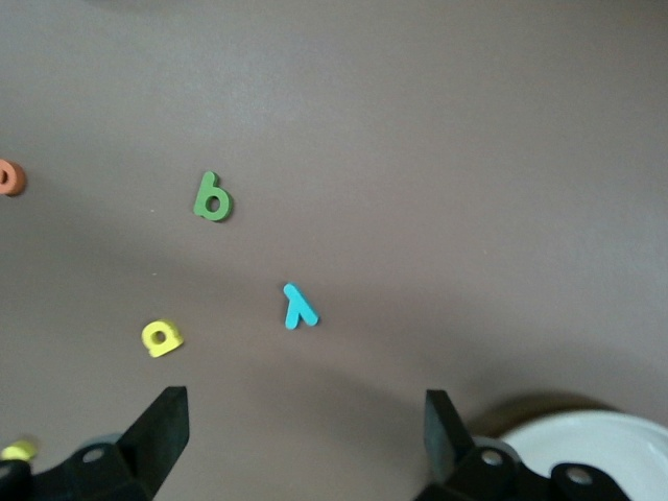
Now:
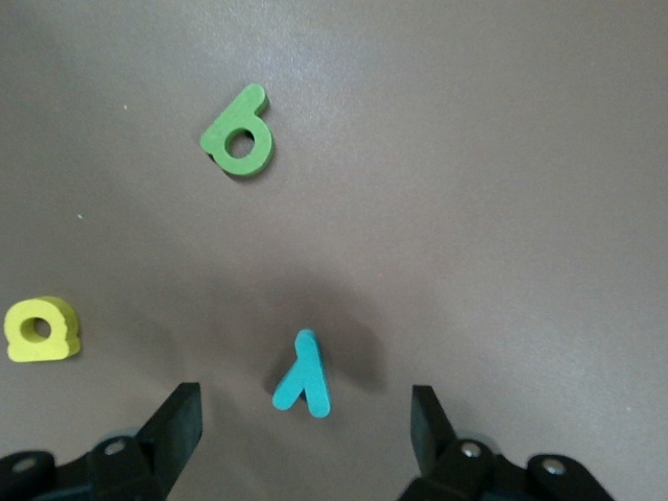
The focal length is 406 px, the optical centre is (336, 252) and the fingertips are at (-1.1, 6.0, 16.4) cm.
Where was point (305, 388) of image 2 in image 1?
[300, 312]
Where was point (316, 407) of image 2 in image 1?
[309, 320]
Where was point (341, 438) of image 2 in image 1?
[336, 335]
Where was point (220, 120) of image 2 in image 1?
[199, 196]
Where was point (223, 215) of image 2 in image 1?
[221, 243]
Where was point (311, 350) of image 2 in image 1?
[293, 291]
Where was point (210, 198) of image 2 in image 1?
[211, 237]
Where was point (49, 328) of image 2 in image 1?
[164, 334]
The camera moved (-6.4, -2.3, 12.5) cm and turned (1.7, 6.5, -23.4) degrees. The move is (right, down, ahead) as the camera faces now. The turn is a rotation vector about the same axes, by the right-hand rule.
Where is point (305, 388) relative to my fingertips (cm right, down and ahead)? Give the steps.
In image 1: (300, 312)
Lens distortion: small
Corrected for the turn = (300, 312) rotated by (-1.7, -6.5, 23.4) degrees = (230, 296)
Parallax in y = 296 - 388 = -92 px
Pixels from centre = 296 - 252 = 44 px
Depth = (focal length × move down - pixels from centre × move ahead) / parallax = (406 × (-2.3) - 44 × 12.5) / (-92) = (-933.8 - 550) / (-92) = -1483.8 / (-92) = 16.1 cm
Right of the camera = (x - centre x) × depth / focal length = (305 - 336) × 16.1 / 406 = -1.2 cm
Down from the camera = (y - centre y) × depth / focal length = (388 - 252) × 16.1 / 406 = 5.4 cm
From the fingertips = (right, down, depth) - fingertips = (-1.2, 5.4, 16.1) - (-1.1, 6.0, 16.4) = (-0.1, -0.6, -0.3) cm
Is that point where the fingertips would close? yes
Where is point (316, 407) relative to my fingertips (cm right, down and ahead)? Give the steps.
In image 1: (309, 320)
Lens distortion: small
Corrected for the turn = (309, 320) rotated by (-1.7, -6.5, 23.4) degrees = (235, 307)
Parallax in y = 307 - 407 = -100 px
Pixels from centre = 307 - 252 = 55 px
Depth = (focal length × move down - pixels from centre × move ahead) / parallax = (406 × (-2.3) - 55 × 12.5) / (-100) = (-933.8 - 687.5) / (-100) = -1621.3 / (-100) = 16.2 cm
Right of the camera = (x - centre x) × depth / focal length = (316 - 336) × 16.2 / 406 = -0.8 cm
Down from the camera = (y - centre y) × depth / focal length = (407 - 252) × 16.2 / 406 = 6.2 cm
From the fingertips = (right, down, depth) - fingertips = (-0.8, 6.2, 16.2) - (-1.1, 6.0, 16.4) = (0.3, 0.2, -0.2) cm
Is that point where the fingertips would close? yes
